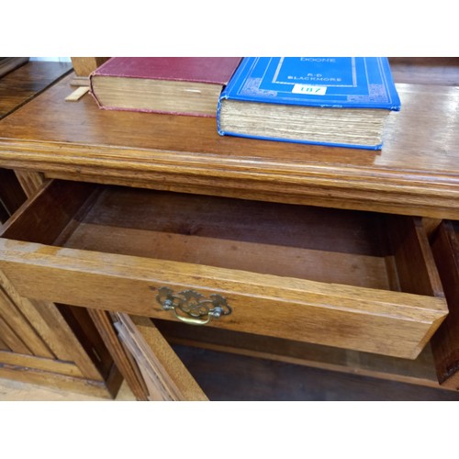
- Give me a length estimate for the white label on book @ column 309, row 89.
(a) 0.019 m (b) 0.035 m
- b
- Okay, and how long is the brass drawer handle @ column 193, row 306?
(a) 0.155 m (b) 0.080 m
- b
